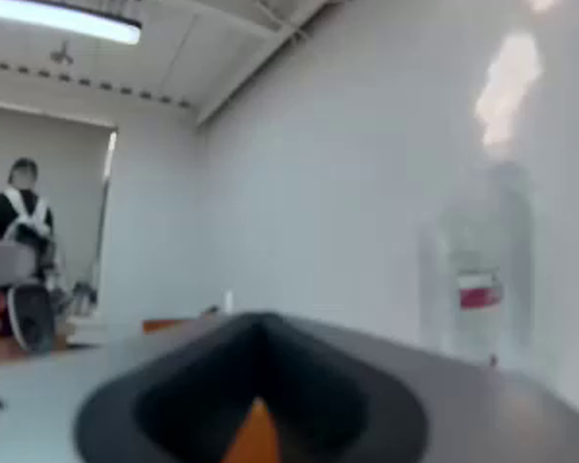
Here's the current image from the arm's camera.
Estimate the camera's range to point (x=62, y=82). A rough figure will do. Roughly 2.6 m.
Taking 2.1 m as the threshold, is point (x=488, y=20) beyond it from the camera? No.
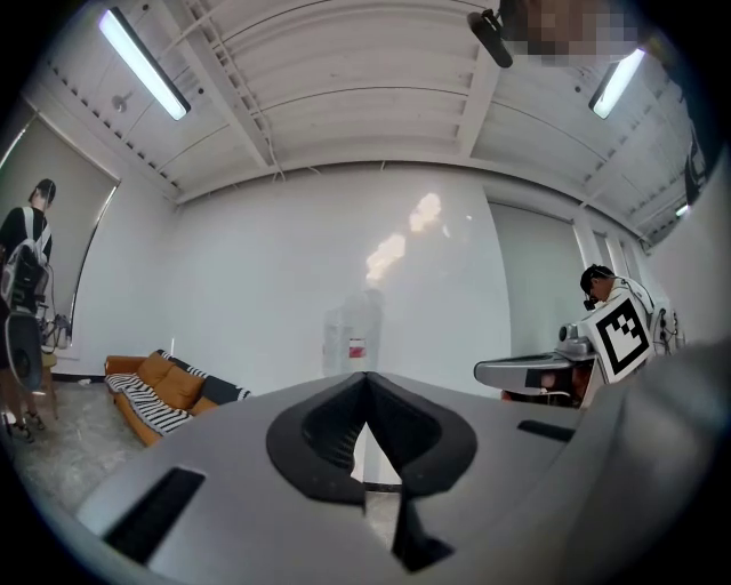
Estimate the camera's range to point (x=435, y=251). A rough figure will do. Roughly 1.3 m.
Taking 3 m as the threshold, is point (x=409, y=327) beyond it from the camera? No.
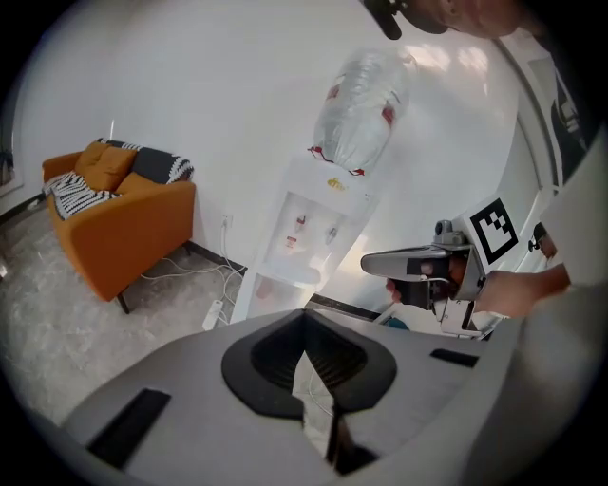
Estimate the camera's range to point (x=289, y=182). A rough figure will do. Roughly 0.4 m.
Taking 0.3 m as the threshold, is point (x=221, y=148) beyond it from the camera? Yes.
